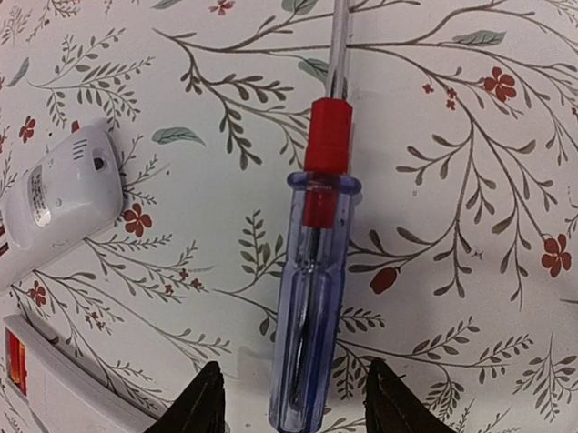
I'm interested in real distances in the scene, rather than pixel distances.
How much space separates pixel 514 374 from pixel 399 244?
0.084m

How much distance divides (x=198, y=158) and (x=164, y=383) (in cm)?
10.1

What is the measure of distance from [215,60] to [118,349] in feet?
0.452

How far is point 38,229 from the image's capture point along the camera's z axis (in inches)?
4.18

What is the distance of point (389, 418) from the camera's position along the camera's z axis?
0.072 meters

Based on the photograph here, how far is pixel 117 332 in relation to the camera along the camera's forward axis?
0.404ft

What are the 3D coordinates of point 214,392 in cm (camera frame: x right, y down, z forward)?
(-2.3, 5.4, 8.3)

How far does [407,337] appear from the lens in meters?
0.106

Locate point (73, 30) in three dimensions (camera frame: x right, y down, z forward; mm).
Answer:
(-126, -109, 129)

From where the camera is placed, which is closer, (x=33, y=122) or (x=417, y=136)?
(x=417, y=136)

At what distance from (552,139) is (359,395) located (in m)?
0.134

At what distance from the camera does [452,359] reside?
10.3cm

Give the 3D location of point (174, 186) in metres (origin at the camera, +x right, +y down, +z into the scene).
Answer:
(-0.046, -0.012, 0.118)

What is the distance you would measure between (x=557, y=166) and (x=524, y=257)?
4.3 centimetres

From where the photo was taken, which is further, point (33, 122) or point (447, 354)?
point (33, 122)

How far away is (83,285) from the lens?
4.95 inches

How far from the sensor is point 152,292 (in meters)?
0.120

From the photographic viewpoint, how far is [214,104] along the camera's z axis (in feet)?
0.379

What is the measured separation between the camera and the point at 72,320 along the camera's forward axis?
12.7 cm

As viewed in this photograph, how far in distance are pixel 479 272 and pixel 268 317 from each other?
82 millimetres
